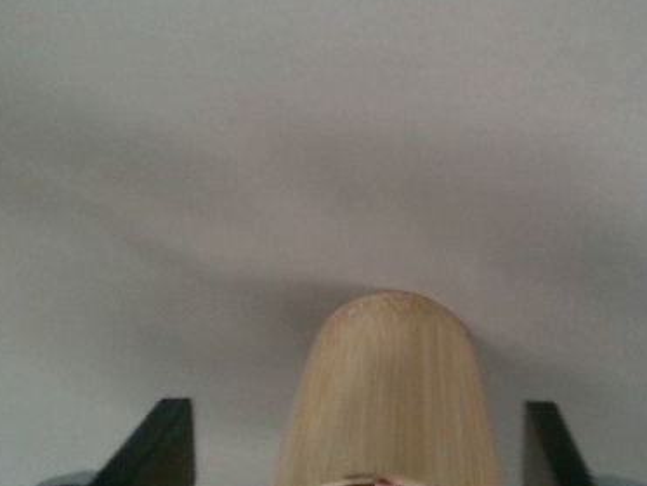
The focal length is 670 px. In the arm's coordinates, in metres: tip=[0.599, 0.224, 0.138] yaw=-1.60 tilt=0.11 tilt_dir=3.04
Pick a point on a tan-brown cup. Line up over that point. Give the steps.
Tan-brown cup: pixel (391, 396)
Spot straight below the gripper: (383, 247)
Offset right in the image ~ 0.005 m
Offset up in the image ~ -0.027 m
Image right, in the arm's axes = (cos(yaw), sin(yaw)) = (cos(-1.60), sin(-1.60)) = (-0.029, -1.000)
Image up, in the arm's axes = (-sin(yaw), cos(yaw)) = (1.000, -0.029)
Move = offset right * image right + offset up * image up = 0.005 * (-0.029, -1.000) + (-0.027) * (1.000, -0.029) = (-0.027, -0.004) m
Target = tip + move = (0.599, 0.224) + (-0.027, -0.004) = (0.572, 0.220) m
Distance to move = sqrt((-0.027)**2 + (-0.004)**2) = 0.027 m
Lined up to begin with (within 0.02 m)? 0.027 >= 0.02, so no
